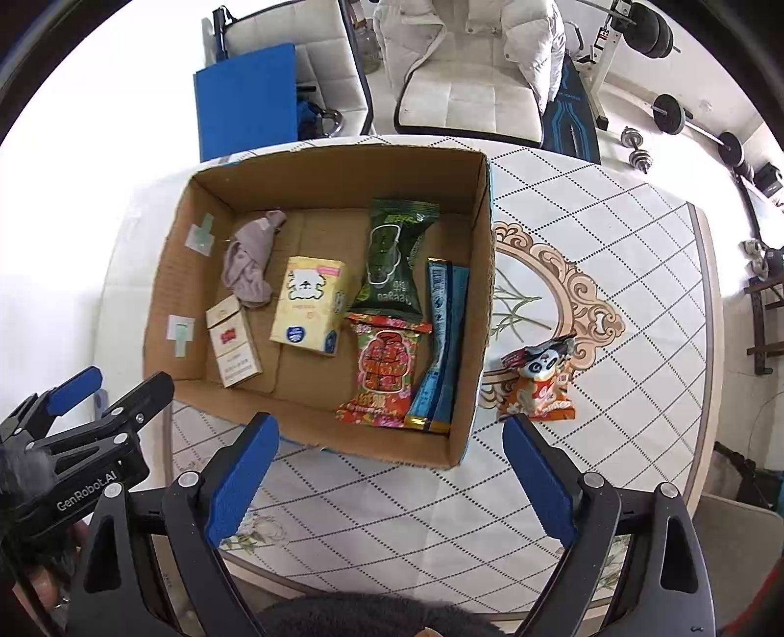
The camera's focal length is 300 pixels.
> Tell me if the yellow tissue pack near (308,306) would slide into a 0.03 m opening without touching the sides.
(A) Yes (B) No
(B)
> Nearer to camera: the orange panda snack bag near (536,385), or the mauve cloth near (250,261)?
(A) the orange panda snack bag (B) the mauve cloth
(A)
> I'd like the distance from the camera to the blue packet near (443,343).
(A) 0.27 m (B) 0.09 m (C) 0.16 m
(A)
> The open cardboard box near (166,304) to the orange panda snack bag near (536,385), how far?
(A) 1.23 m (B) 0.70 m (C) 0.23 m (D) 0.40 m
(D)
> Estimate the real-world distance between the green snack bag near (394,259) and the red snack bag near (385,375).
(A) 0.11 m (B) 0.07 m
(A)
